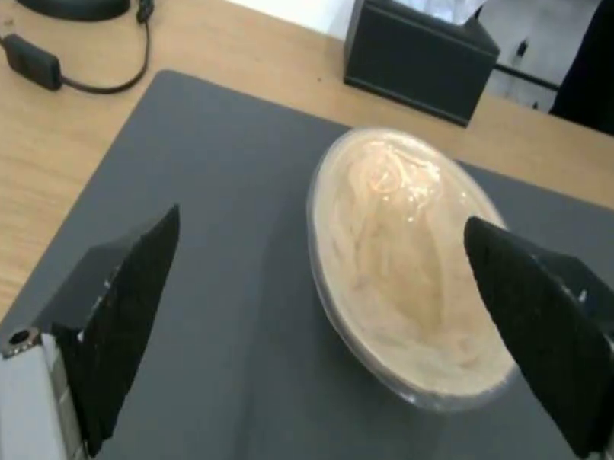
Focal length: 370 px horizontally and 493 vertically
1. How much farther than point (7, 319) is point (14, 114) from the camera (mm)?
114
2. Are the camera and point (342, 352) less than 200 mm apart?
nope
3. please estimate depth for point (435, 33)
I need it in mm.
521
